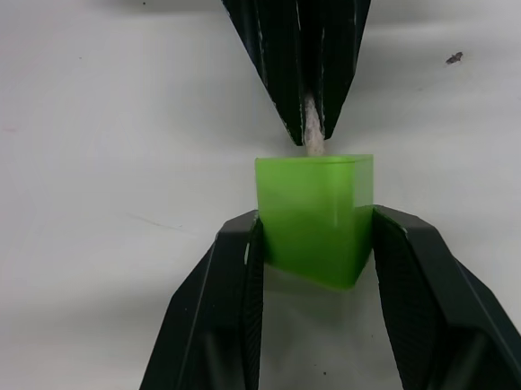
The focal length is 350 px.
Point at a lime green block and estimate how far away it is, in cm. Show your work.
Position in the image: (314, 219)
Endpoints: (314, 157), (318, 282)
Span in the image = sqrt((318 - 314)^2 + (282 - 157)^2) = 125 px
Actual span ≈ 2.9 cm
Distance from the camera = focal length * actual span / span in the image = 350 * 2.9 / 125 = 8.1 cm
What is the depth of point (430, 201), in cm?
10.7
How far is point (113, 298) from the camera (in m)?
0.10
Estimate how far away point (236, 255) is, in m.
0.07
